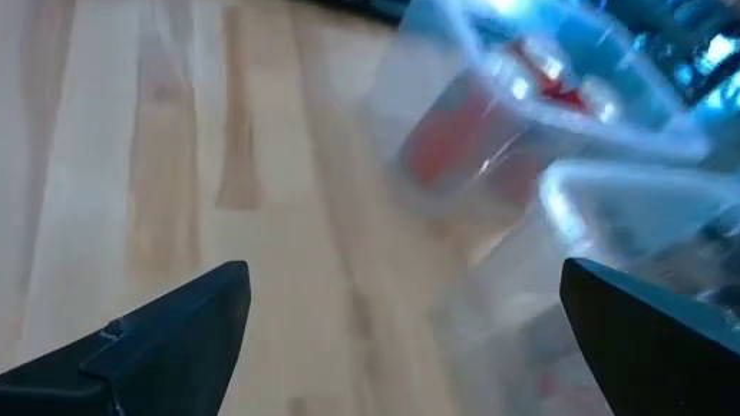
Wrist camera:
Of pixel <628, 326> and pixel <6, 250>, the one nearer the lens is pixel <628, 326>.
Of pixel <451, 237> and pixel <601, 158>, the one nearer the lens is pixel <601, 158>.
Pixel <620, 396> is at a depth of 3 inches.
Pixel <593, 167> has a depth from the camera of 11 inches.
The photo places pixel <321, 49> at a depth of 19 inches.
distance from pixel <593, 167> to pixel <6, 250> is roughly 13 inches
The direct distance between pixel <620, 396> and pixel <601, 158> works out to 12 inches.
